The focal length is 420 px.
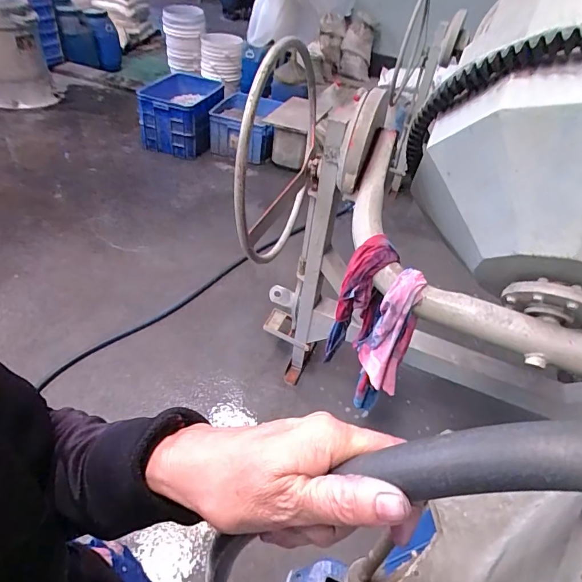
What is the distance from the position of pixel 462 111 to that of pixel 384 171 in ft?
0.705

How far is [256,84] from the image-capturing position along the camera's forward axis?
3.205 ft

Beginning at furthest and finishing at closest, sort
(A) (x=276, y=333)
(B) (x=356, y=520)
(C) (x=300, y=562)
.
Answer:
(A) (x=276, y=333) → (C) (x=300, y=562) → (B) (x=356, y=520)

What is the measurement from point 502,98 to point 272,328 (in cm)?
112.3

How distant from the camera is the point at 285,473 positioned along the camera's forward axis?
0.191 metres

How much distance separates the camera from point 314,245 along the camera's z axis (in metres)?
1.395

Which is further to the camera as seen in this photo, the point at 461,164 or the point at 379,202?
the point at 379,202

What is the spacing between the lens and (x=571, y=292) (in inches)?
35.40

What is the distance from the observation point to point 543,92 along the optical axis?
802 millimetres

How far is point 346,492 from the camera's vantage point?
17.6 centimetres

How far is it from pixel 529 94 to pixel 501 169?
14.3cm

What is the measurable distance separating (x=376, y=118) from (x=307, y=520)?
1083 millimetres

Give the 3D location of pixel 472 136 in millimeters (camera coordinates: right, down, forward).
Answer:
(381, -323, 889)

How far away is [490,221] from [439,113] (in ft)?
0.959

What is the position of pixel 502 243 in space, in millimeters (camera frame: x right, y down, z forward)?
(474, -105, 951)

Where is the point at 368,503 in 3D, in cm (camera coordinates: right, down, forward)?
(3.2, 8.6, 17.3)

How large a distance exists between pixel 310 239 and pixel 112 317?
1.031 metres

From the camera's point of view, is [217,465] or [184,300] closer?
[217,465]

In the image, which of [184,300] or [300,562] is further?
[184,300]

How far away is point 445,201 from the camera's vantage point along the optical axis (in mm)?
1092

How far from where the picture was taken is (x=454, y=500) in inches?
11.33

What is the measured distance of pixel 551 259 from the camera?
2.842 ft

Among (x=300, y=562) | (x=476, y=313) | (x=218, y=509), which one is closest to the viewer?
(x=218, y=509)
